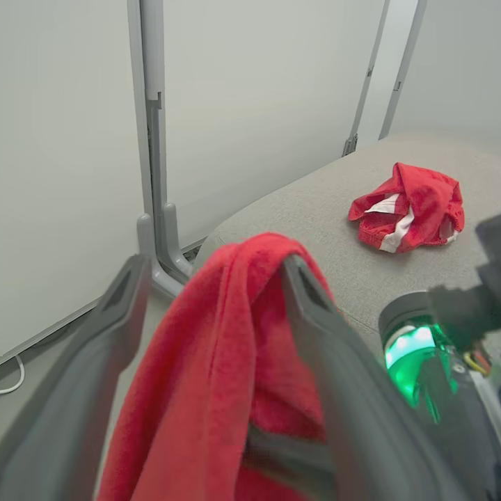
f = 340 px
Q: Confirm or deny: the garment at (409,213) is wider than 3 inches.
A: yep
Q: Work out how far the garment at (409,213) is from the camera's viewpoint. No need to be exact. Say it as you would aloud.
A: eighteen inches
